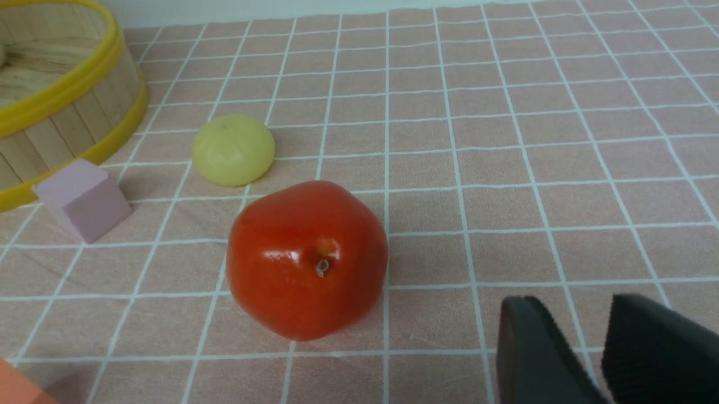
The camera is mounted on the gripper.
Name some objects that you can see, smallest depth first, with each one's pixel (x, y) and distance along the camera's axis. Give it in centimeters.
red tomato: [308, 261], 21.7 cm
light purple block: [83, 198], 30.9 cm
light green round object: [233, 150], 33.7 cm
yellow wooden basket: [72, 88], 35.2 cm

